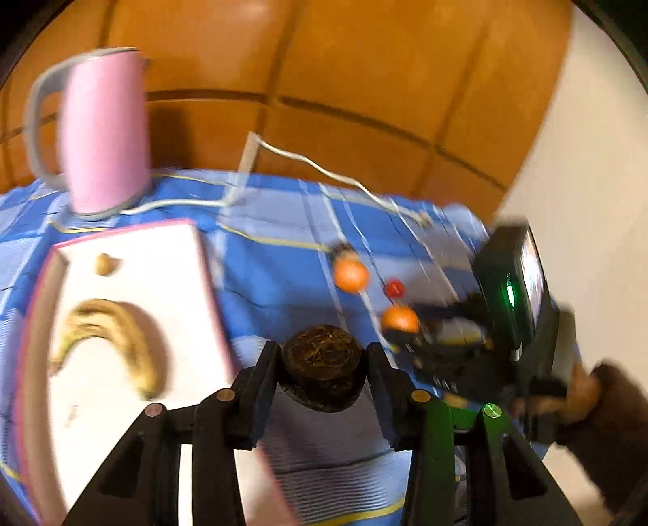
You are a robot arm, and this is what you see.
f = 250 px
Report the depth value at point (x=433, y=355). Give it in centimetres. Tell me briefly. Point (x=433, y=355) has a depth from the camera of 17.5 centimetres.
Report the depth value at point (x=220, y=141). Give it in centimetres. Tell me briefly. Point (x=220, y=141) has a depth from the camera of 39.4 centimetres.
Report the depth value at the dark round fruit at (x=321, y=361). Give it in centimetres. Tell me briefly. The dark round fruit at (x=321, y=361) has a depth from the camera of 10.2 centimetres.
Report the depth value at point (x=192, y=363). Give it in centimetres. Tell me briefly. Point (x=192, y=363) has a depth from the camera of 16.8 centimetres.
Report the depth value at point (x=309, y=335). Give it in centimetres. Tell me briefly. Point (x=309, y=335) has a depth from the camera of 11.3 centimetres.
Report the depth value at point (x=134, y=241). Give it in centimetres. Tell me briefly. Point (x=134, y=241) has a depth from the camera of 21.8 centimetres.
